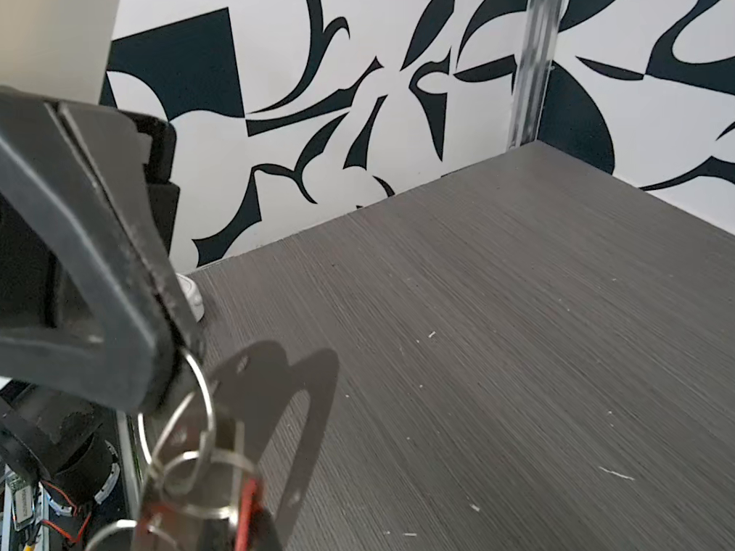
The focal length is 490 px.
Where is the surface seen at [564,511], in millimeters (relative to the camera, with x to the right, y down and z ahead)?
(143, 171, 441)

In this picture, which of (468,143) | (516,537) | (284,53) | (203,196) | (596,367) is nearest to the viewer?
(516,537)

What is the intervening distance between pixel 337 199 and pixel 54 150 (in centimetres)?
72.5

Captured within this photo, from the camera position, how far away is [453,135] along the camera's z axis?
2.860 feet

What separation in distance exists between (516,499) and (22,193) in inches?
17.44

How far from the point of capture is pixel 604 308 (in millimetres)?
606

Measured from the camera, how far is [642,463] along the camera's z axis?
1.562 feet

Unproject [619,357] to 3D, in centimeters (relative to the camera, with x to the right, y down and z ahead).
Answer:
(22.9, 7.2, 55.7)

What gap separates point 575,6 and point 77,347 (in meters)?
0.87

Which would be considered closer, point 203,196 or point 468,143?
point 203,196

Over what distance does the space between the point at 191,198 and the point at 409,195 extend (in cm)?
32.9

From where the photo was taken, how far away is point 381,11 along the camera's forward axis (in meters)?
0.68

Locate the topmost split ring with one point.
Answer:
(203, 390)

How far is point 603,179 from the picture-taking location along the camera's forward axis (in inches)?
31.16

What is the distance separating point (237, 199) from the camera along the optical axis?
711mm

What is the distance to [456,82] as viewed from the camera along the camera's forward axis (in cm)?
81.7

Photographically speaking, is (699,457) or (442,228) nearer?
(699,457)

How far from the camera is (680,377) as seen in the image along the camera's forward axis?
542 millimetres
